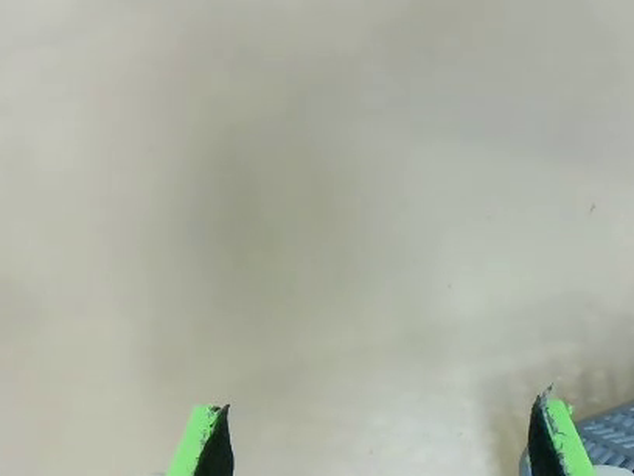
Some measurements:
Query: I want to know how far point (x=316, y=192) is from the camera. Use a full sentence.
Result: The distance from the camera to point (x=316, y=192) is 30.1 centimetres.
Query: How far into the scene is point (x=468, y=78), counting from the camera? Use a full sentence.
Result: The distance between the lens and point (x=468, y=78) is 30.5 centimetres.
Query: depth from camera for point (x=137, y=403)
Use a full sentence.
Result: Looking through the camera, point (x=137, y=403) is about 29.3 centimetres away.
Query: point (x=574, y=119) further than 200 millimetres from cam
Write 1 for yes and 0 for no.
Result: 1
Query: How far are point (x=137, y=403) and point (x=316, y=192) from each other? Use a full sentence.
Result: A string stretched from point (x=137, y=403) to point (x=316, y=192) would measure 15.3 centimetres.
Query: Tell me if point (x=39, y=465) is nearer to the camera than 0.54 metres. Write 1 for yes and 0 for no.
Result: 1
